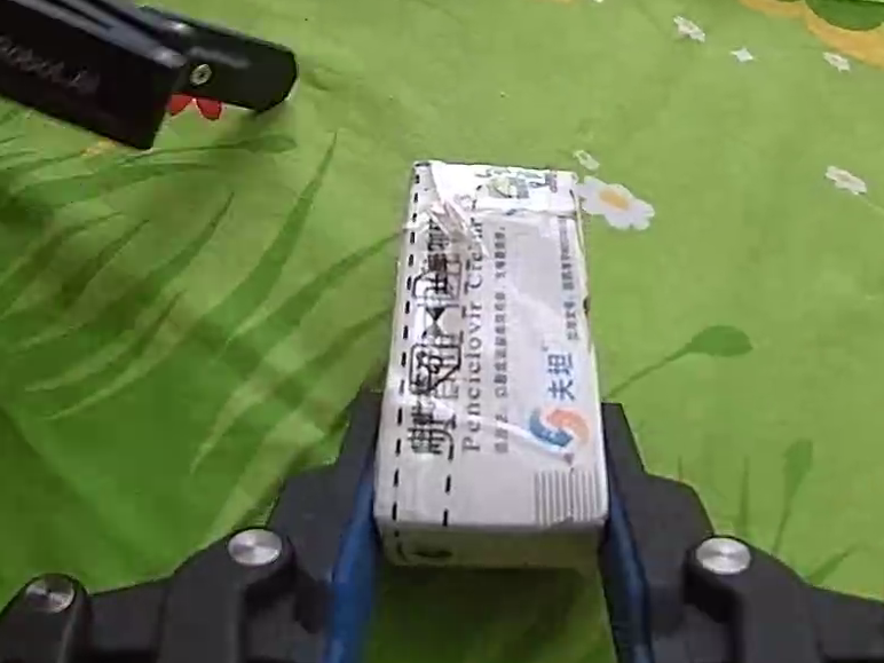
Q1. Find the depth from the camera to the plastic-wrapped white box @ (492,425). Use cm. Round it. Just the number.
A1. 10

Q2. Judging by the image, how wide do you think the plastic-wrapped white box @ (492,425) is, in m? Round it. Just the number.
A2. 0.03

